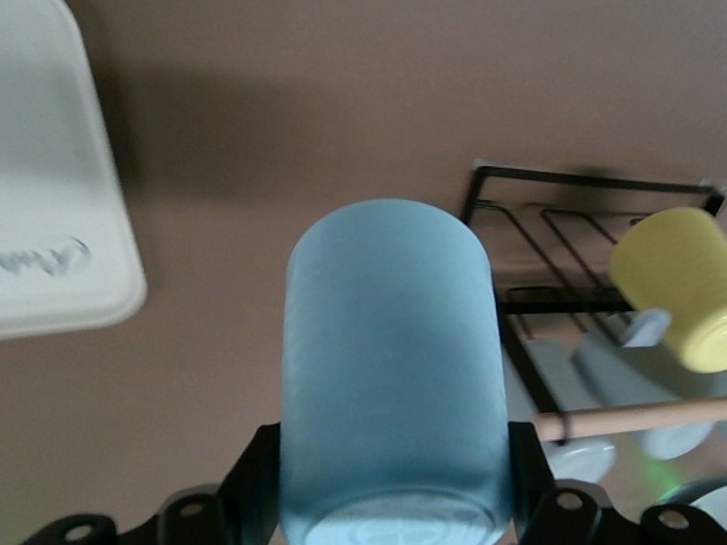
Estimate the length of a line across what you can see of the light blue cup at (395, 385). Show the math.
Physical size ~ 5.7 cm
Endpoints: (282, 385), (503, 385)
Apparent size = 503 - 282 = 221 px
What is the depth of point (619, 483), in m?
0.765
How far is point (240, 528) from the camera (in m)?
0.122
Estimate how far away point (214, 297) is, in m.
0.386
